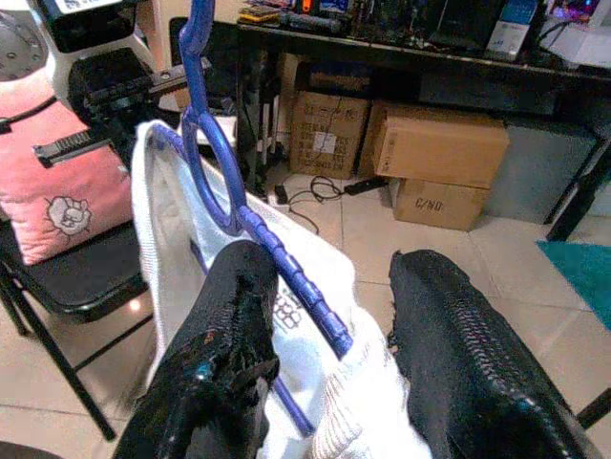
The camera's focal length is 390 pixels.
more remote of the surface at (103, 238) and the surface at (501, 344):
The surface at (103, 238)
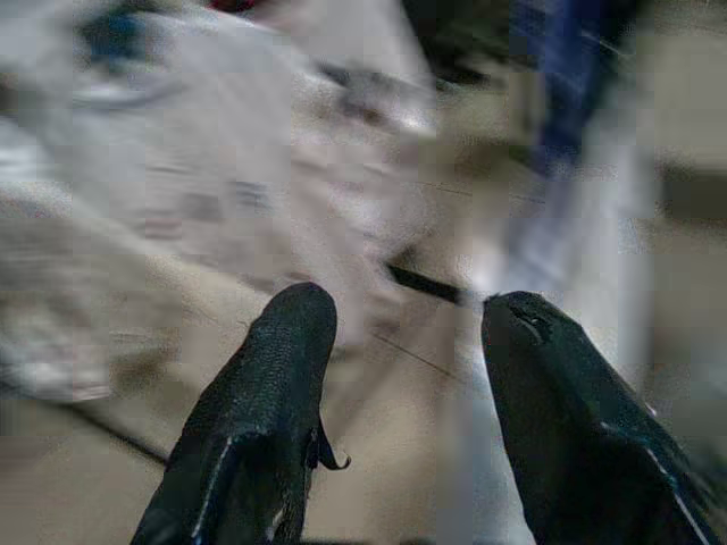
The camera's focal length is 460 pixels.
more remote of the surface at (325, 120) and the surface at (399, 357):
The surface at (399, 357)
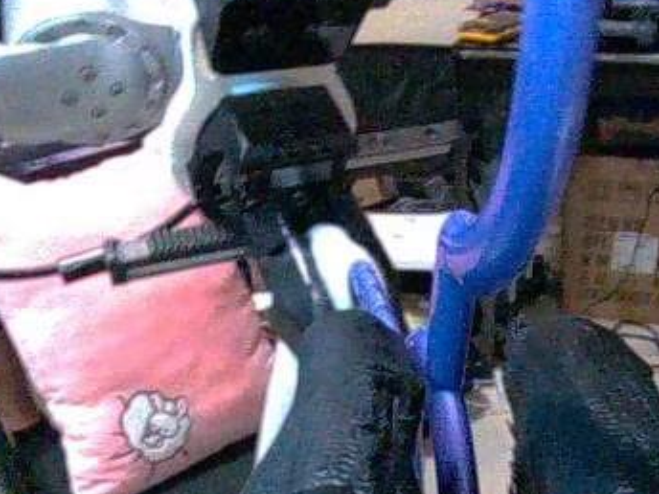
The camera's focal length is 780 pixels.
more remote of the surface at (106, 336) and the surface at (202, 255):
The surface at (106, 336)
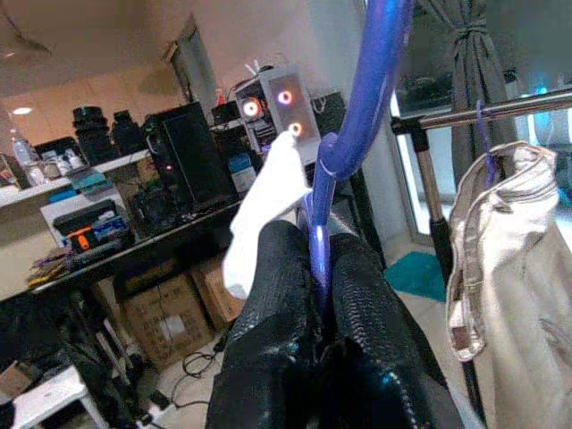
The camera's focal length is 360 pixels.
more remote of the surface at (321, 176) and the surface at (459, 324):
The surface at (459, 324)
